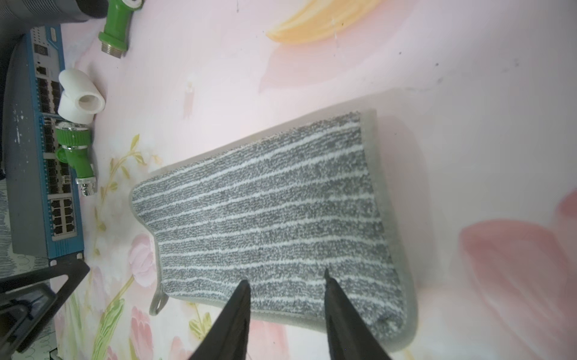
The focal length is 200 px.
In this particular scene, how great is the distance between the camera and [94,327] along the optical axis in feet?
1.20

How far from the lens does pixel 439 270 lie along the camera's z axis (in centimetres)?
11.4

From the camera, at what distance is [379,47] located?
12.6 cm

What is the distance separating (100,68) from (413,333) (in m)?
0.50

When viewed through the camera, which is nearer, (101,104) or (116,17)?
(116,17)

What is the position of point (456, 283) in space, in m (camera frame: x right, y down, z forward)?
(0.094, 0.054, 0.110)

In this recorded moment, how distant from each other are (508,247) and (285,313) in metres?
0.14

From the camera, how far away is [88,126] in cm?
35.4

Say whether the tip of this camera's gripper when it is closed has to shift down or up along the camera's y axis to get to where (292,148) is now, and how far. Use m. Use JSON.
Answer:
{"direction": "up", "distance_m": 0.069}

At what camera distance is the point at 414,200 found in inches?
4.67

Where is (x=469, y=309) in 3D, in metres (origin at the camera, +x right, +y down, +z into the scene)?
(0.098, 0.066, 0.107)

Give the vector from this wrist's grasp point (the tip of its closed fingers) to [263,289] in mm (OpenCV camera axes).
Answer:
(-19, 34, 68)

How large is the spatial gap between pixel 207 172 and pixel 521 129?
0.684ft

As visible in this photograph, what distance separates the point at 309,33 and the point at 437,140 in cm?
11.1

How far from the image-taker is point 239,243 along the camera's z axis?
0.565ft

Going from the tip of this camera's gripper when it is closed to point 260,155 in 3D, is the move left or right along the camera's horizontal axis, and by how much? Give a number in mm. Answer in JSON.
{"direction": "left", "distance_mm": 20}

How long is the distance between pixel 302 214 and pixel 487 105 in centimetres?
11.4

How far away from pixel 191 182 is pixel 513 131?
229 millimetres

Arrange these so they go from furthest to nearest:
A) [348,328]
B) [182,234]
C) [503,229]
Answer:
[182,234]
[503,229]
[348,328]

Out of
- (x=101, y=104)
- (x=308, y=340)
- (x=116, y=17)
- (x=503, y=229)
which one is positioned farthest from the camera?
(x=101, y=104)

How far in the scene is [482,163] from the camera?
0.10 meters

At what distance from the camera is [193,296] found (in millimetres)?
212

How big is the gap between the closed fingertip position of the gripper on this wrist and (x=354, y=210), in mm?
60

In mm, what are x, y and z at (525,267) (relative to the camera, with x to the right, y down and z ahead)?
(116, 41, 97)

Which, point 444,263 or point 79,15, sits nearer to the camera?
point 444,263

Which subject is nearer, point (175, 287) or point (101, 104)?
point (175, 287)

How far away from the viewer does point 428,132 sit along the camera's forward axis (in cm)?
11.5
